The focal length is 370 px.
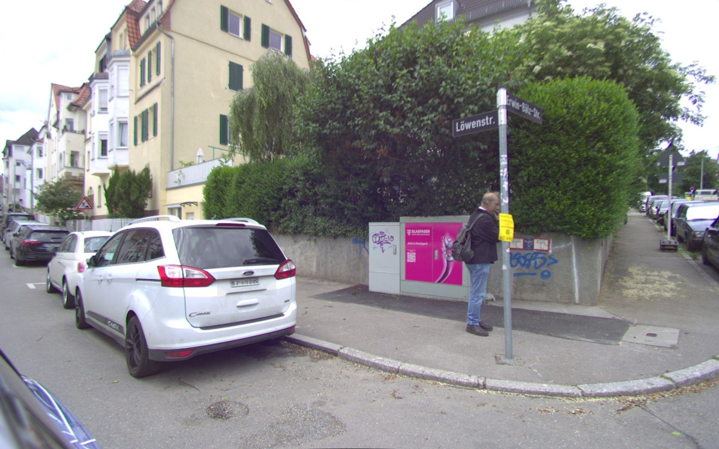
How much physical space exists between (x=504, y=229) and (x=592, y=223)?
2152 mm

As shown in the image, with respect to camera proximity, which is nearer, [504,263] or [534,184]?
[504,263]

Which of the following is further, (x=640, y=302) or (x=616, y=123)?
(x=640, y=302)

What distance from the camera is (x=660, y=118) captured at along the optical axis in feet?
23.7

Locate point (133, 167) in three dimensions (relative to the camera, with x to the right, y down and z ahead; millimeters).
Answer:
(-13336, -3260, 22635)

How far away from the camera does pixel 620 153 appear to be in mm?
5797

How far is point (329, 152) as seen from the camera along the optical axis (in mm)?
7934

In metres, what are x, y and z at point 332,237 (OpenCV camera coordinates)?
(-0.53, 0.34, 9.20)

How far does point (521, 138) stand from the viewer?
247 inches

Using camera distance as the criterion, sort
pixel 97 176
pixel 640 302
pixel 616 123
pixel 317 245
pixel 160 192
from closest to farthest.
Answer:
pixel 616 123 → pixel 640 302 → pixel 317 245 → pixel 160 192 → pixel 97 176

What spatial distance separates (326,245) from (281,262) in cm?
494

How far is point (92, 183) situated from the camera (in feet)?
101

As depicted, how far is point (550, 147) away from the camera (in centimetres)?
607

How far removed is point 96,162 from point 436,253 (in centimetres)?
2914

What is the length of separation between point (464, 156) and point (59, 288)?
26.8 feet

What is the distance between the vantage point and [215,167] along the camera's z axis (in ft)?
51.8

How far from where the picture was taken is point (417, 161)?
632 cm

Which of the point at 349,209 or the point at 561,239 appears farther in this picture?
the point at 349,209

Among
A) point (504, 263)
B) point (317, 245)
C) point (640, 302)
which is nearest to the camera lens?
point (504, 263)

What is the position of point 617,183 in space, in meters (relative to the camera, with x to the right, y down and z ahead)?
(4.03, -0.59, 5.70)

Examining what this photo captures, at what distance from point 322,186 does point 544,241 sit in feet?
17.0

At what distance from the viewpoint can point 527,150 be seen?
6.23 m

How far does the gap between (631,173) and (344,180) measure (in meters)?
5.33
